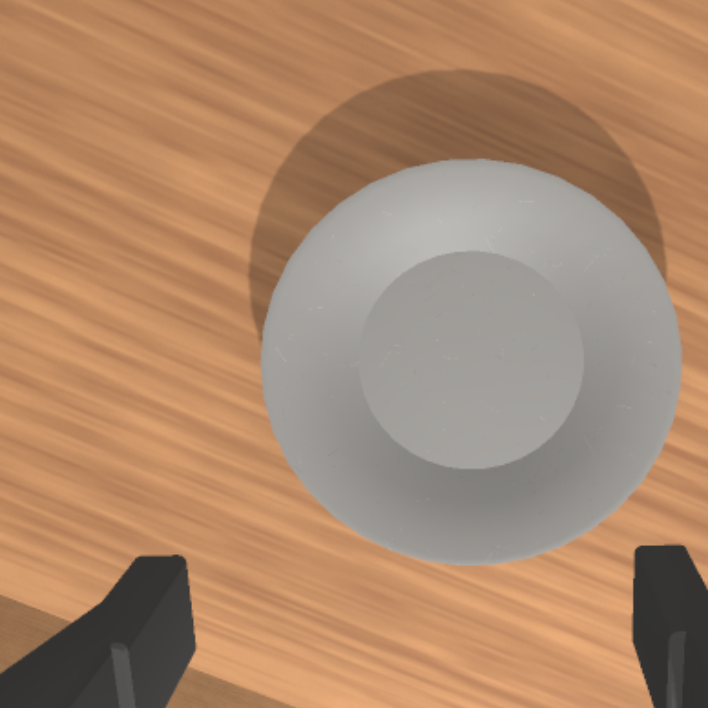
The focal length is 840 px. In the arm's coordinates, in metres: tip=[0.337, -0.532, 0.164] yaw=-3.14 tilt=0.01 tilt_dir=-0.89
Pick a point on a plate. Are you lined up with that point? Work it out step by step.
Plate: pixel (471, 362)
Where the gripper would land: (449, 321)
Gap right in the image ≈ 0.008 m
Gap up in the image ≈ -0.016 m
Image right, in the arm's axes = (cos(yaw), sin(yaw)) = (cos(-3.14), sin(-3.14)) = (-1.000, -0.002)
Image up, in the arm's axes = (-sin(yaw), cos(yaw)) = (0.002, -1.000)
Move = gap right * image right + gap up * image up = 0.008 * (-1.000, -0.002) + (-0.016) * (0.002, -1.000) = (-0.008, 0.016) m
Goal = tip + move = (0.337, -0.532) + (-0.008, 0.016) = (0.329, -0.516) m
Distance to move = sqrt((-0.008)^2 + 0.016^2) = 0.018 m
Lined up (within 0.02 m)? 0.018 < 0.02, so yes
